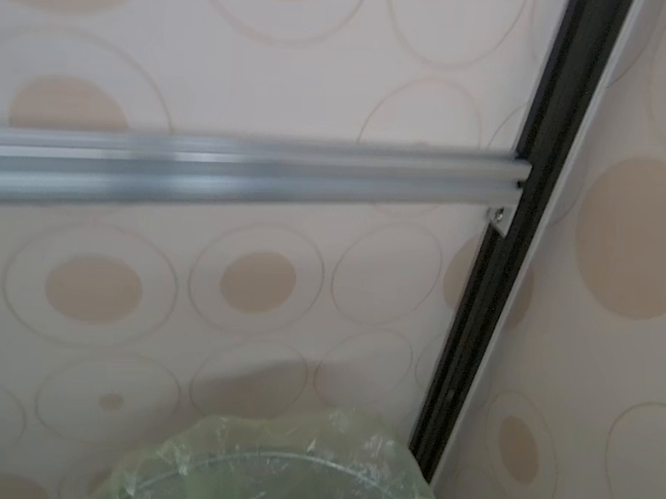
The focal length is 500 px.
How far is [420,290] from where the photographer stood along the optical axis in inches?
17.99

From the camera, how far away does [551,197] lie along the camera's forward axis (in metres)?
0.390

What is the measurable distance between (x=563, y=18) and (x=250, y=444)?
1.141 feet

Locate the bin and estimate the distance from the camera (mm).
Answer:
(301,475), 324 mm

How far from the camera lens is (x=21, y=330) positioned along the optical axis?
1.226 ft

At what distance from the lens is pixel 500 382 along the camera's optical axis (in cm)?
46.7

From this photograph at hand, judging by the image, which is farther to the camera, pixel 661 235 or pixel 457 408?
pixel 457 408

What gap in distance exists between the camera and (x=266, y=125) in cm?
33.4

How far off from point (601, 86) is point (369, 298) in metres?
0.244

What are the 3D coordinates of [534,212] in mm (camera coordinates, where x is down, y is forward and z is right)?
(-29, 397, 170)

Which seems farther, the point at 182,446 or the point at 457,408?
the point at 457,408

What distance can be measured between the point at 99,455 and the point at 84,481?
0.036 metres

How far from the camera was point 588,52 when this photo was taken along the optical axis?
1.099 feet

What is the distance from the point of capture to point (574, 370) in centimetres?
37.5

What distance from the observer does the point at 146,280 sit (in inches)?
14.86

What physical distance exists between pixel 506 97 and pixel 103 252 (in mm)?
307

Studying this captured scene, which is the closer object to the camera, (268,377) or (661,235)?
(661,235)

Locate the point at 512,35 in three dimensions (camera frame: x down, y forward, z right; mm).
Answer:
(-141, 344, 128)
